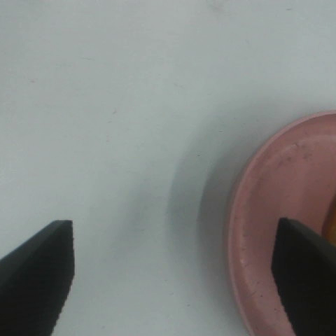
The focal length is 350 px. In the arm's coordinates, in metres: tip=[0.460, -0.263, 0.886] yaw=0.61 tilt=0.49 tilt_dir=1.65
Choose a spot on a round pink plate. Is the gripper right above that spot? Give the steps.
Round pink plate: pixel (278, 211)
Spot straight below the gripper: (119, 207)
Offset right in the picture ~ 0.122 m
Offset up in the picture ~ -0.005 m
Picture right, in the arm's axes = (cos(yaw), sin(yaw)) = (cos(0.61), sin(0.61)) = (0.820, 0.573)
Picture up, in the arm's axes = (-sin(yaw), cos(yaw)) = (-0.573, 0.820)
Move = offset right * picture right + offset up * picture up = 0.122 * (0.820, 0.573) + (-0.005) * (-0.573, 0.820) = (0.103, 0.066) m
New position = tip + move = (0.460, -0.263) + (0.103, 0.066) = (0.563, -0.197) m
Distance to move = sqrt(0.103**2 + 0.066**2) = 0.122 m
Lined up (within 0.02 m)? 0.122 >= 0.02, so no
